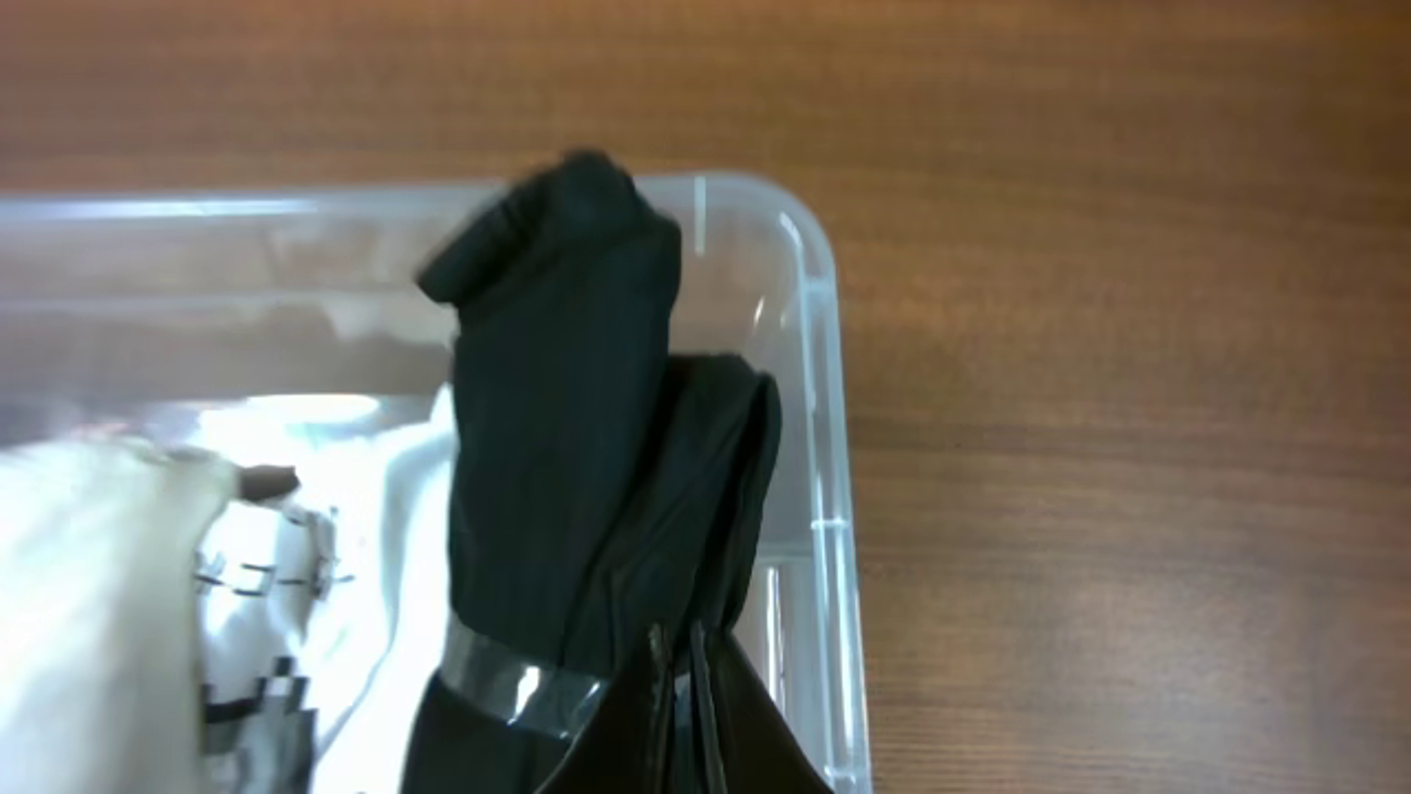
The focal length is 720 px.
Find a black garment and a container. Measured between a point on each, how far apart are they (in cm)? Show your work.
Black garment: at (620, 433), depth ≈ 15.0 cm
Container: at (199, 301), depth ≈ 22.1 cm
Offset in the image plane ≈ 14.4 cm
Depth offset = 22.1 - 15.0 = 7.1 cm
Total distance = √(offset in the image plane² + depth offset²) = √(14.4² + 7.1²) = 16.1 cm
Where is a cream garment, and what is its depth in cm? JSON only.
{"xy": [111, 503], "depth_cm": 22.9}
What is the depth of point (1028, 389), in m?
0.31
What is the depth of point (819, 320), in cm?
17.8
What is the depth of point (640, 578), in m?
0.14
